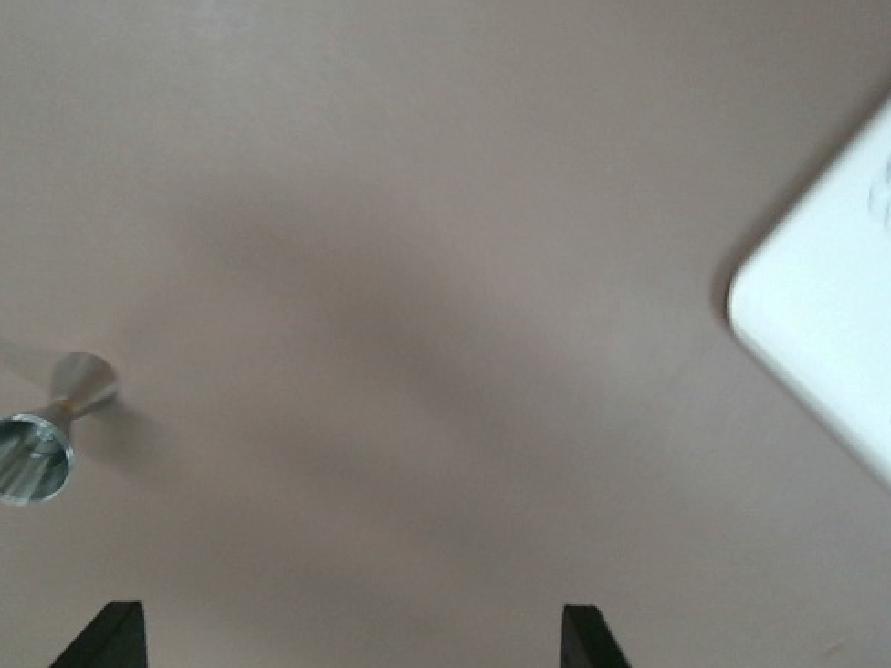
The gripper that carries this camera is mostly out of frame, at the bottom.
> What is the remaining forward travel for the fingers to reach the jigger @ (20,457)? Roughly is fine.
~0.20 m
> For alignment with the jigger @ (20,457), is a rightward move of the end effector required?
No
